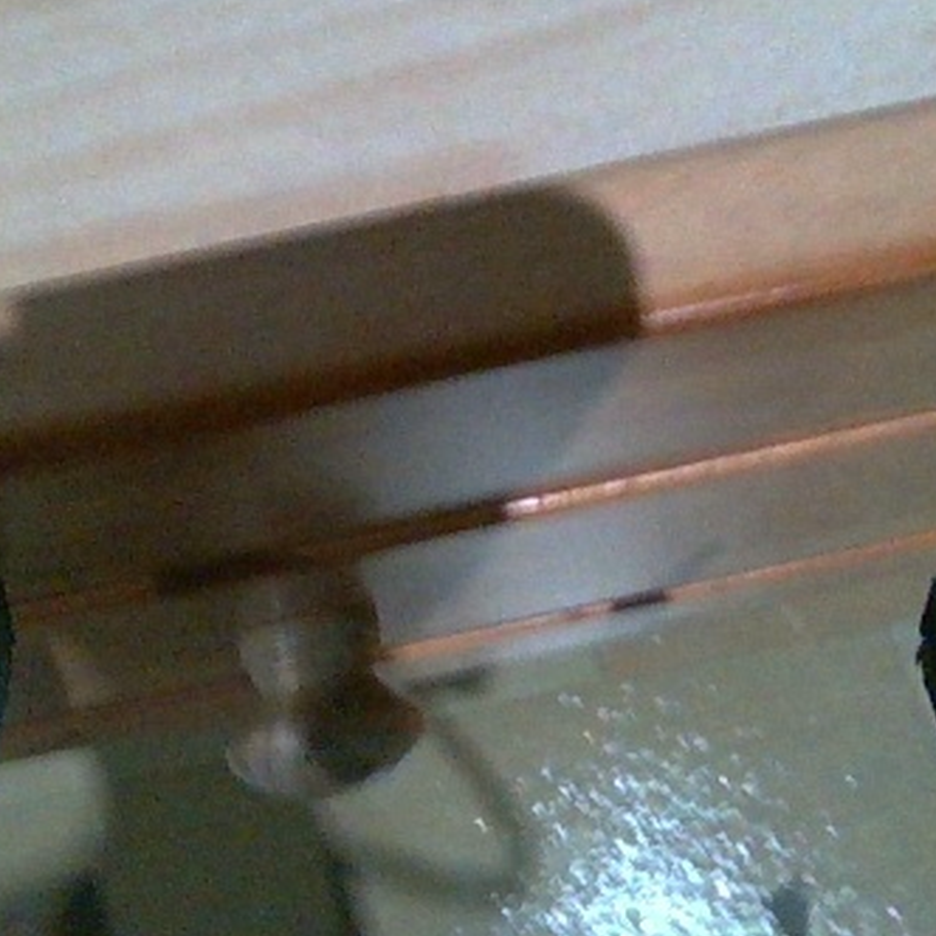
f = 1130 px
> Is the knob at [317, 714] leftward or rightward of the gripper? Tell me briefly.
Left, that's it.
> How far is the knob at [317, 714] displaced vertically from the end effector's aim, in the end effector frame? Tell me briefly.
Just 24 millimetres down.
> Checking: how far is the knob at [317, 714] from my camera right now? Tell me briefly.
About 121 millimetres.
